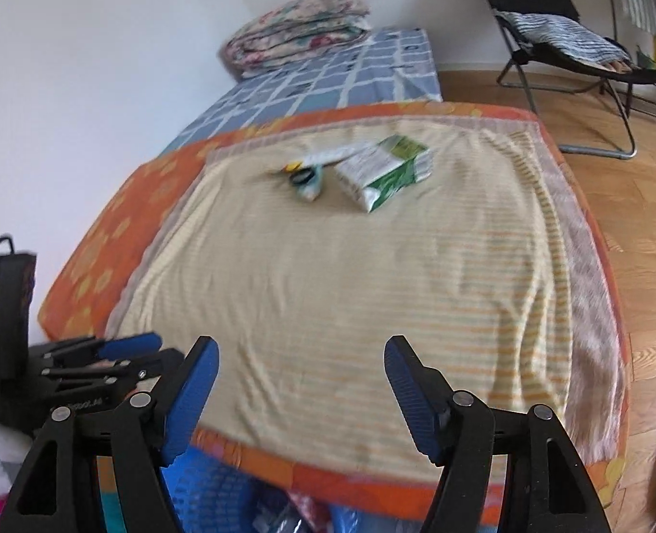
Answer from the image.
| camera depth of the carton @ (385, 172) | 315 millimeters |
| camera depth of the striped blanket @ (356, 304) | 276 millimeters |
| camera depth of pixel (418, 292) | 265 millimeters |
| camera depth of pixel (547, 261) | 240 millimeters |
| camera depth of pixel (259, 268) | 337 millimeters |
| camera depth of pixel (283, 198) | 403 millimeters |
